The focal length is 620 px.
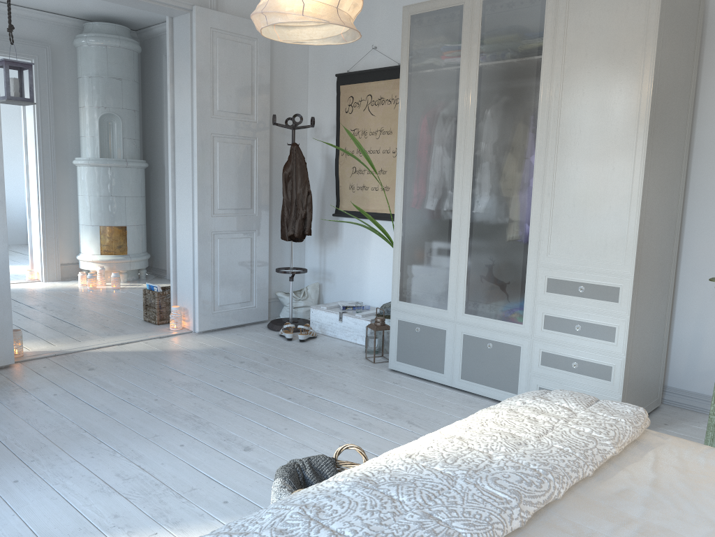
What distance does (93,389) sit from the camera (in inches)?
134

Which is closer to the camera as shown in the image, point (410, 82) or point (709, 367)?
point (709, 367)

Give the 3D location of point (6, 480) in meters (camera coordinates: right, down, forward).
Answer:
(-1.34, 0.76, 2.36)

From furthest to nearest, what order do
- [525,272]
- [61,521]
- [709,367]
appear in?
1. [525,272]
2. [709,367]
3. [61,521]

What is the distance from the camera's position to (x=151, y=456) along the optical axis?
2.60 m

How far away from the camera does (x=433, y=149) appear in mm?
6488

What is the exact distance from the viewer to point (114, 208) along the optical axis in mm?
6641

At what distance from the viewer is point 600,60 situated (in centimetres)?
285

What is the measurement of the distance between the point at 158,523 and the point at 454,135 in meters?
5.36

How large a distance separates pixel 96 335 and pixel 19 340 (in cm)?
69

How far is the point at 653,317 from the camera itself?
10.2 feet

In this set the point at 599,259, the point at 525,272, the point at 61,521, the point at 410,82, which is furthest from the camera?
the point at 410,82

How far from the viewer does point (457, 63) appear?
6.66m

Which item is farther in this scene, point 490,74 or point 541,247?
point 490,74

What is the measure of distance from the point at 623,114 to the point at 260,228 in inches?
116

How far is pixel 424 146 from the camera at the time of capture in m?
6.59

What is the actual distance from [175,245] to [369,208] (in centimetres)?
154

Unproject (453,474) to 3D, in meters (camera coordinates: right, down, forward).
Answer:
(0.18, 0.37, 1.19)

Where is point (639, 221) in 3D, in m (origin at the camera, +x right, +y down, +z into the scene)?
(1.27, -0.26, 2.79)

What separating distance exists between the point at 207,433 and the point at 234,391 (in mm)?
591

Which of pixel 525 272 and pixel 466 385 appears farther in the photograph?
pixel 525 272

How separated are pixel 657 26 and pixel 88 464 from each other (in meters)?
3.01

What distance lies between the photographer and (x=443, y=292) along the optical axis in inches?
245
